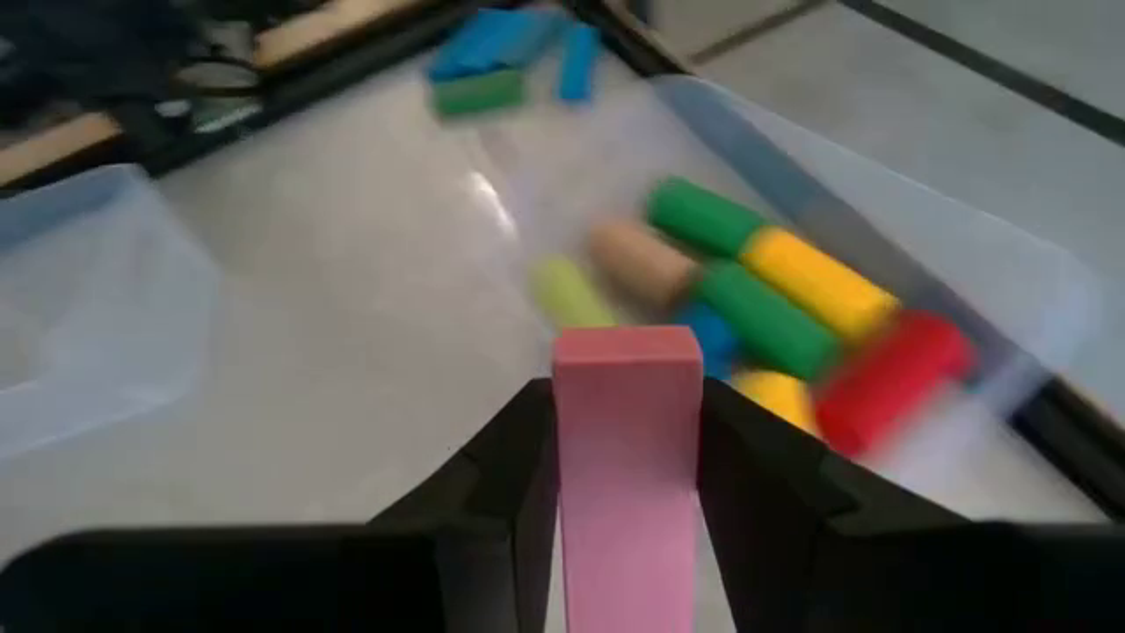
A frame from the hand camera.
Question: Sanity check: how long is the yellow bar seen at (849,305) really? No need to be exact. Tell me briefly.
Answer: Best guess, 68 millimetres.

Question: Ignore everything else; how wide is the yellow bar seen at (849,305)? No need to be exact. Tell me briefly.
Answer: The yellow bar seen at (849,305): about 25 millimetres.

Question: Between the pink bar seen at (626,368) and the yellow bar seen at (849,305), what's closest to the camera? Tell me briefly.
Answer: The pink bar, it seems.

